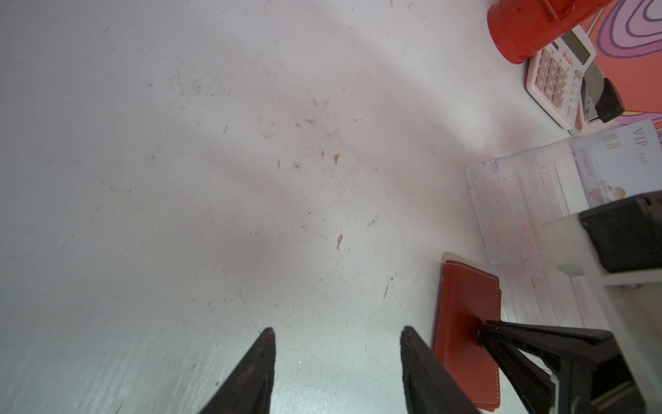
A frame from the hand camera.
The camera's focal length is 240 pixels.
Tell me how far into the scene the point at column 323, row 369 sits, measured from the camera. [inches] I'd say 6.6 in.
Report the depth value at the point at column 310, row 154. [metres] 0.192 m.
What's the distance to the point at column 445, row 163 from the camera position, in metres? 0.253 m or so.
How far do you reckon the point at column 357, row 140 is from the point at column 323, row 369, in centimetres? 16.7 cm
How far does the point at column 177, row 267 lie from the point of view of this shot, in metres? About 0.145 m from the camera.
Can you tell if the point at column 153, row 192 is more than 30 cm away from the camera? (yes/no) No
